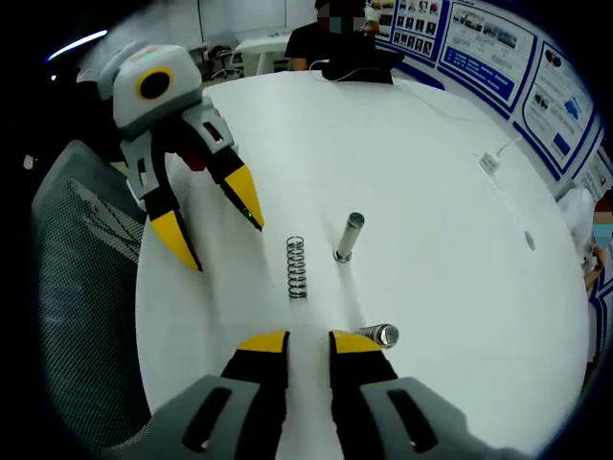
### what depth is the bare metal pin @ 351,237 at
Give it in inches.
Maybe 5.6 inches.

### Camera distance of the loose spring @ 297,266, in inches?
I'd say 6.9 inches.

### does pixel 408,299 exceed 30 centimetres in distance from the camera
no

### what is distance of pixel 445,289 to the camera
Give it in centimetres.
16.6 centimetres, roughly.

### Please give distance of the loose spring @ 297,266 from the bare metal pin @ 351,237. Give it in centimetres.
Around 5.8 centimetres.

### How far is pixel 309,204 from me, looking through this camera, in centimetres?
Depth: 21.0 centimetres.

